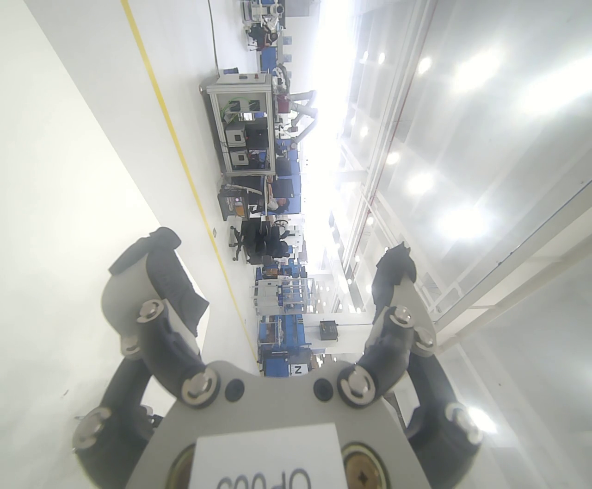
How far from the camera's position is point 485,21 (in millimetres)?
3001

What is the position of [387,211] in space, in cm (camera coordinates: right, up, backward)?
(277.8, 84.9, -554.4)

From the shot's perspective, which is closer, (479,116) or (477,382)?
(479,116)

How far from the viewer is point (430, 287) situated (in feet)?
15.42

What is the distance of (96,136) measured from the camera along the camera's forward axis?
0.39 meters

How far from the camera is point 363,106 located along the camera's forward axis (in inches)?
222.83

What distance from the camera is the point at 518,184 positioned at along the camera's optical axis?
2889 millimetres

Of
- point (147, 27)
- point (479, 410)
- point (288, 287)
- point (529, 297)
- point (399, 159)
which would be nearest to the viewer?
point (147, 27)

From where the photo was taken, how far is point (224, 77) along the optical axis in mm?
3003

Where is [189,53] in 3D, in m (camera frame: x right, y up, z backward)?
(-1.067, 2.136, -2.320)

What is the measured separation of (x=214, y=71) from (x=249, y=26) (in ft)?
7.50

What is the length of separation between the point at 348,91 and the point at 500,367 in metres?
7.04

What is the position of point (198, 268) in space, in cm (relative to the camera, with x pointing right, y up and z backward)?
(-99.7, -29.4, -238.5)

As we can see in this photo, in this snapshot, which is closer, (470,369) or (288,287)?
(470,369)

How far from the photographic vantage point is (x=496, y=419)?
345.7 centimetres

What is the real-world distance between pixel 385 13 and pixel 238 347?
772.9 centimetres

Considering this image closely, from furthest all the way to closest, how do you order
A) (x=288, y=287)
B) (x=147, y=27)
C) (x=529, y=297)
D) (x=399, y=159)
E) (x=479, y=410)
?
1. (x=288, y=287)
2. (x=399, y=159)
3. (x=479, y=410)
4. (x=529, y=297)
5. (x=147, y=27)

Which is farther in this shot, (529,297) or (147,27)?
(529,297)

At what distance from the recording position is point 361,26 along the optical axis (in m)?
5.02

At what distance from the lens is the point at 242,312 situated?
425.3 centimetres

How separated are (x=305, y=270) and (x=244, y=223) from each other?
312.3 centimetres

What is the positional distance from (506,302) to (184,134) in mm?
5362

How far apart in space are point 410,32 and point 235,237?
521.5 centimetres
